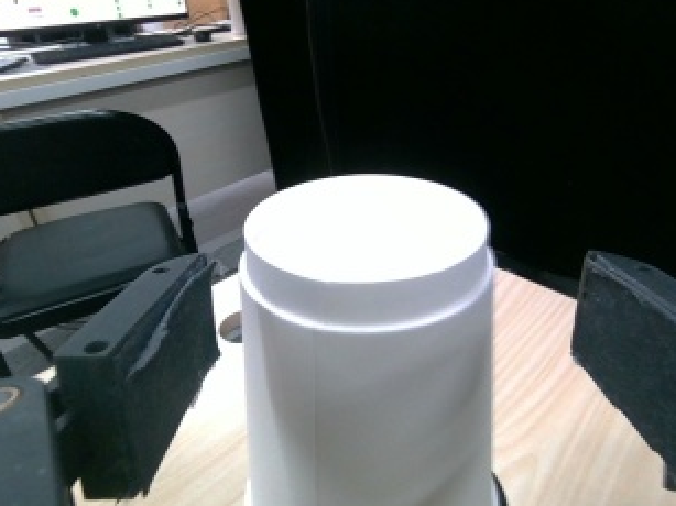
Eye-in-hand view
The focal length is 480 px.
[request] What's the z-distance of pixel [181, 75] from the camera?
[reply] 151.1 cm
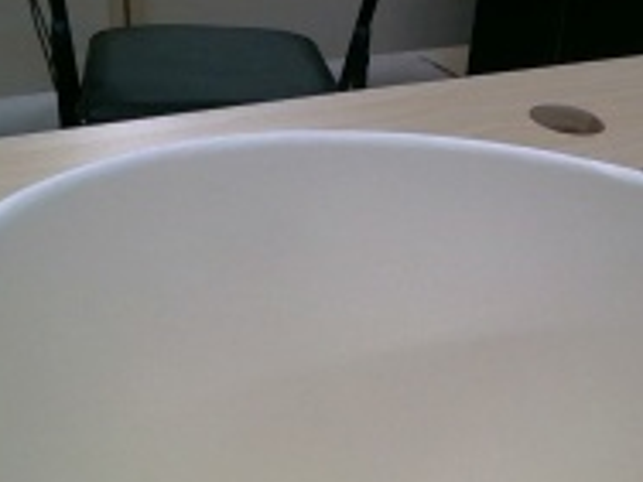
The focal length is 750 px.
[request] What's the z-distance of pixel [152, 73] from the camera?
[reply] 112.4 cm
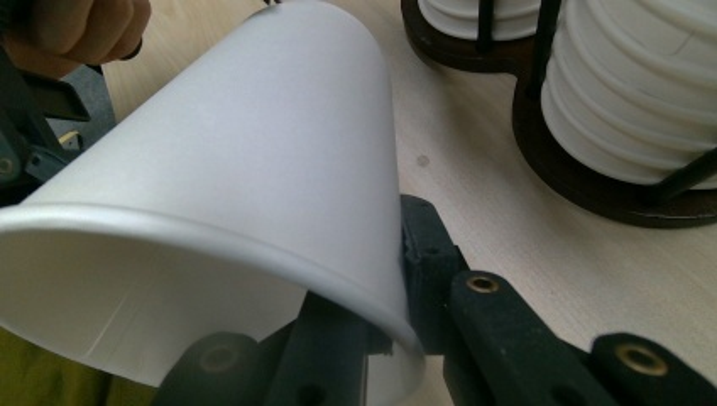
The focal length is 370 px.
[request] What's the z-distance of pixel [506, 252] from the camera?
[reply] 15.8 cm
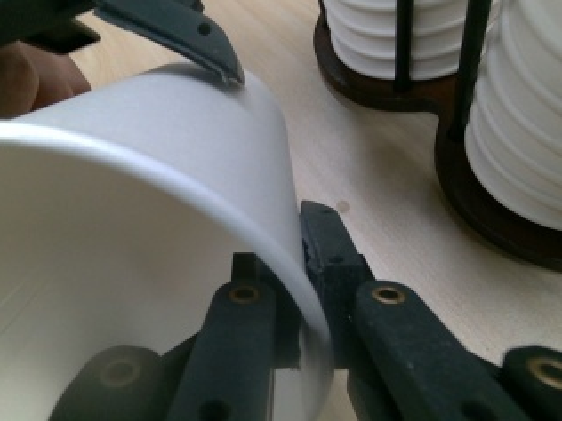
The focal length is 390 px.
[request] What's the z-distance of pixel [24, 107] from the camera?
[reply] 13.6 cm
